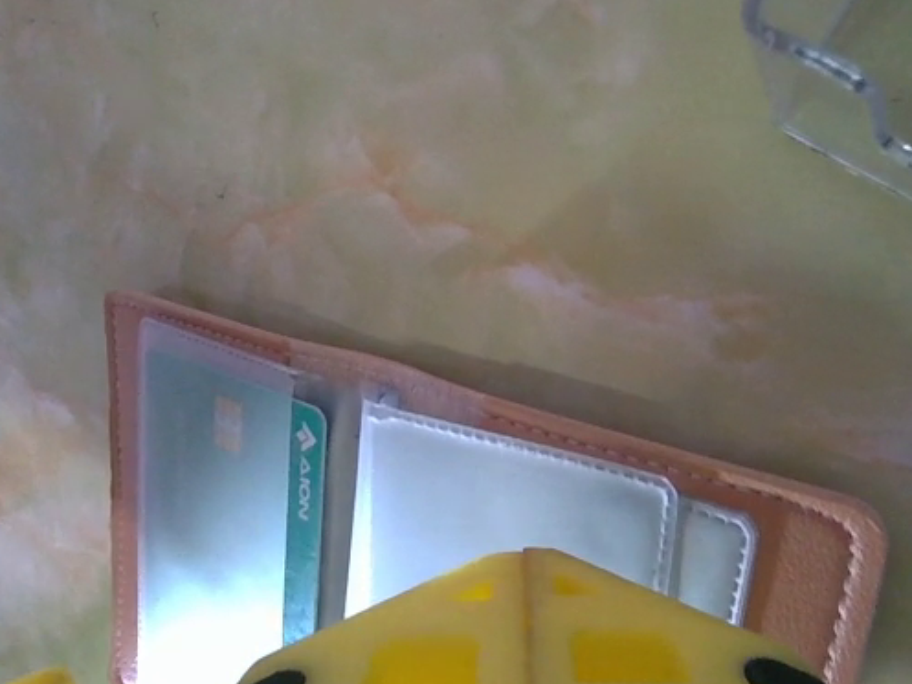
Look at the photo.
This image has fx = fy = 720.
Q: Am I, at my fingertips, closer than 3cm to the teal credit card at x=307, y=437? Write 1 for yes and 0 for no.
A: 0
